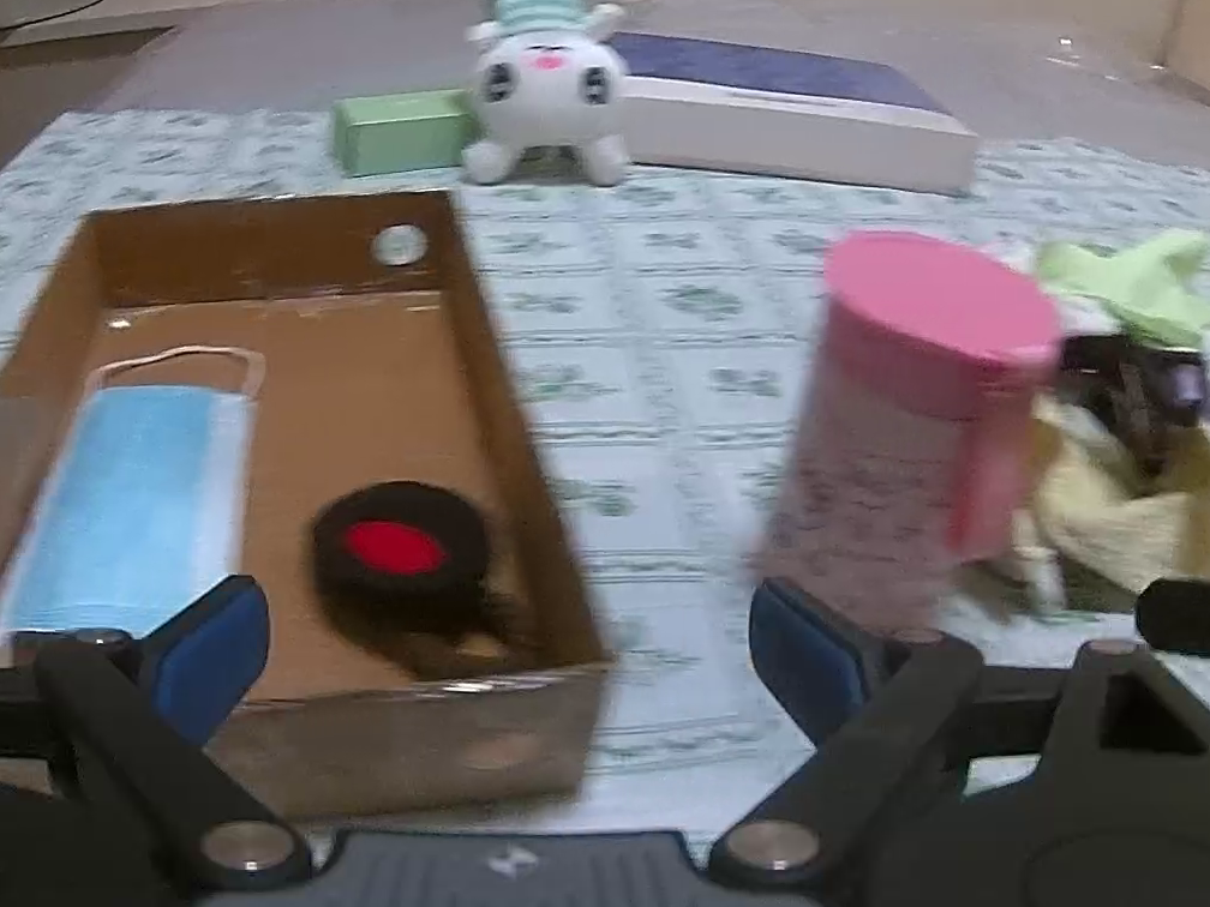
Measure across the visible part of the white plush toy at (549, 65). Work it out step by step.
Real size: about 11.5 cm
Opposite edges: (477, 65), (623, 65)
Size in the image = 623 - 477 = 146 px
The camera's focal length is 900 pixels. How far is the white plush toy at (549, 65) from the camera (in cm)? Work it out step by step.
Distance from the camera = focal length * real size / size in the image = 900 * 11.5 / 146 = 70.9 cm
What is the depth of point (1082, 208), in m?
0.722
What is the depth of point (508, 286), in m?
0.550
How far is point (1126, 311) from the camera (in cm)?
38.3
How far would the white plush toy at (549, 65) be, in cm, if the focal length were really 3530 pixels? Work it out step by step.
Distance from the camera = focal length * real size / size in the image = 3530 * 11.5 / 146 = 278.0 cm
